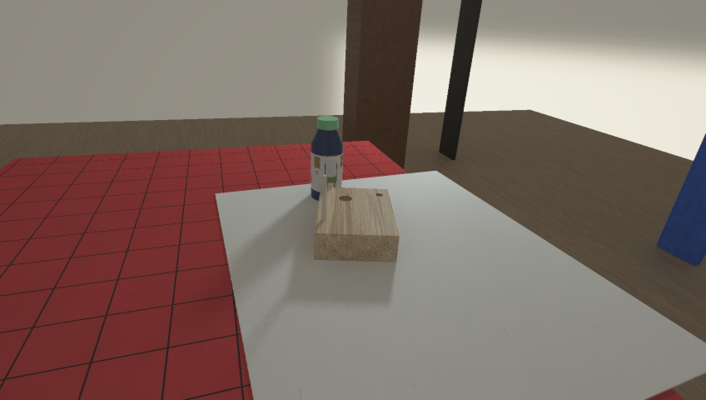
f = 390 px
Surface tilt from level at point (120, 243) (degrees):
0
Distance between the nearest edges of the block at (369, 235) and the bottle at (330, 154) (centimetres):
2.3
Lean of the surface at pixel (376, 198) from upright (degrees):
86
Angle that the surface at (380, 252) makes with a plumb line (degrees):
0
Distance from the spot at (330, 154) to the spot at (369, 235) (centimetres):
16.6
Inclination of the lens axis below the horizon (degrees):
25
